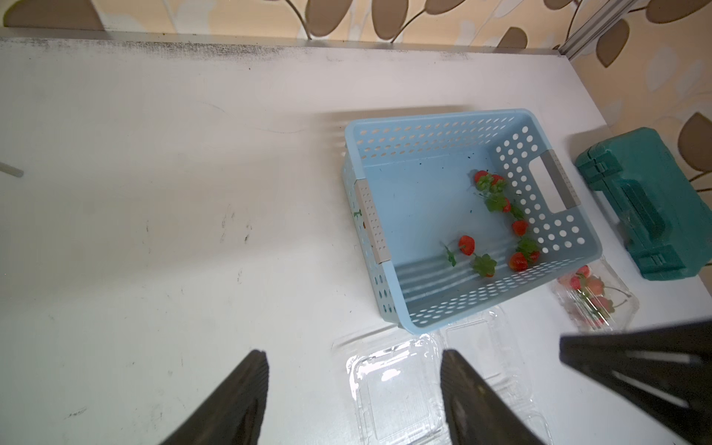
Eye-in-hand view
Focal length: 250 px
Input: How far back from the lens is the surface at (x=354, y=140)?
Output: 26.1 centimetres
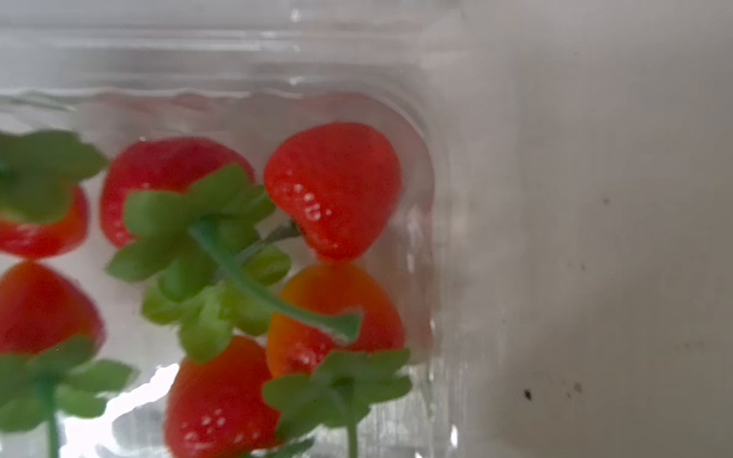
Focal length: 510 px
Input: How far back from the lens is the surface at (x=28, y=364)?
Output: 10.4 centimetres
